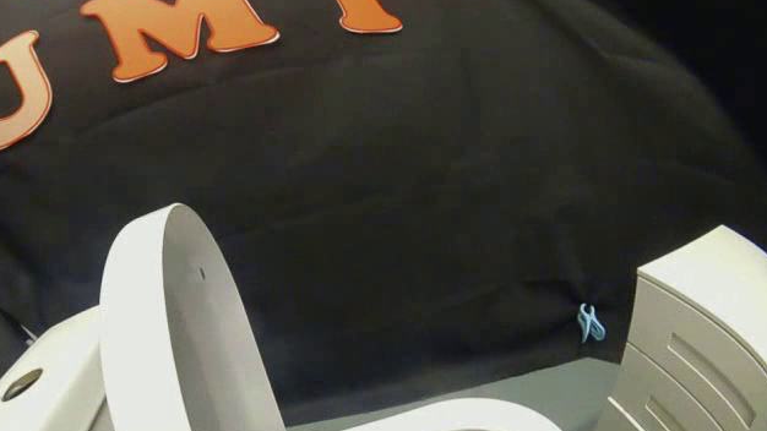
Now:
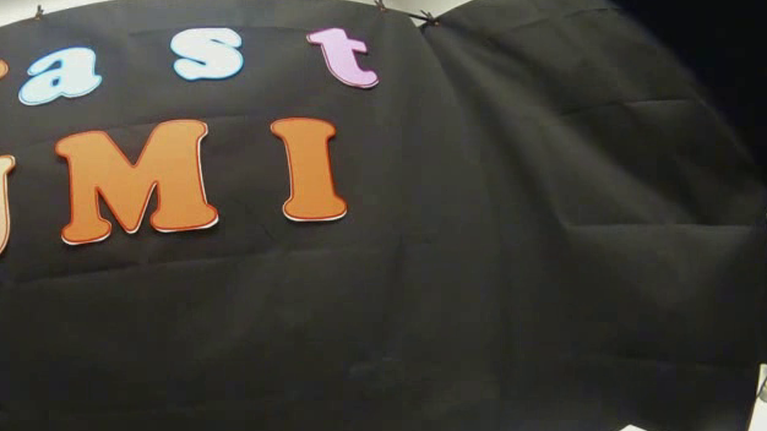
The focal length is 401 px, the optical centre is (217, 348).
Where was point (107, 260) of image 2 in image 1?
[170, 88]
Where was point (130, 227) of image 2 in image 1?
[187, 53]
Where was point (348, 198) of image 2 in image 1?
[399, 15]
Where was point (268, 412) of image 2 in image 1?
[383, 220]
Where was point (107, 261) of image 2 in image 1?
[171, 88]
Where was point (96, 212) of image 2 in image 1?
[145, 49]
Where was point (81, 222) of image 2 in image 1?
[131, 60]
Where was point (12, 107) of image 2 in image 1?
[15, 0]
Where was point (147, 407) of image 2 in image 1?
[254, 233]
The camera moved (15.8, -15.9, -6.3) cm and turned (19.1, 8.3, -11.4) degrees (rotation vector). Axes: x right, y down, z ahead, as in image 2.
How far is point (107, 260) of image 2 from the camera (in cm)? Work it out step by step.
Same point in image 1: (170, 88)
Lens distortion: too large to triangulate
Depth ≈ 91.4 cm
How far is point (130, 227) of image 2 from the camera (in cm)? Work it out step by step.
Same point in image 1: (187, 53)
Lens distortion: too large to triangulate
Depth ≈ 89.9 cm
